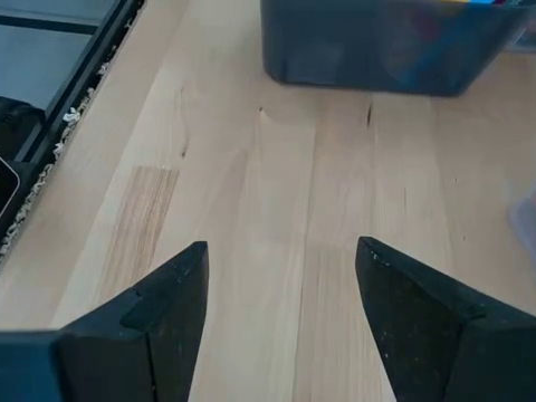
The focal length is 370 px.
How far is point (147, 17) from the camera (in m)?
0.372
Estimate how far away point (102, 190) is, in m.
0.258
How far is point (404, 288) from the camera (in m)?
0.077
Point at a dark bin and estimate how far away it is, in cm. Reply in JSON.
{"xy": [412, 46], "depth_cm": 26.3}
